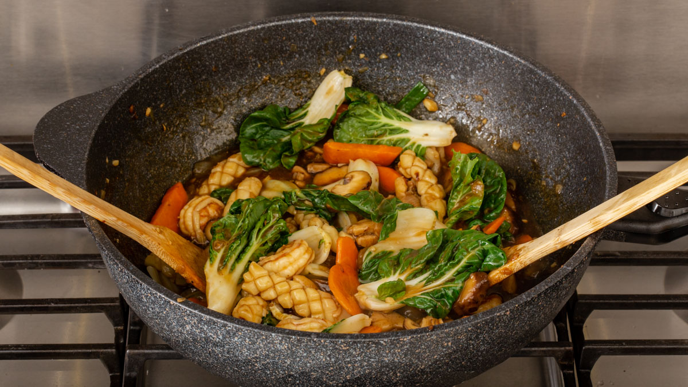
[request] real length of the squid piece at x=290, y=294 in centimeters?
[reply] 5.5cm
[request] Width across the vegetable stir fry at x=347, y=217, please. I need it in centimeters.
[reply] 21.0cm
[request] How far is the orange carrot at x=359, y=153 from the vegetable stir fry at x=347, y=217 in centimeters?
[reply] 5.0cm
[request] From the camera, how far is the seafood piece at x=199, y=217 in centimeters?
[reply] 51.6cm
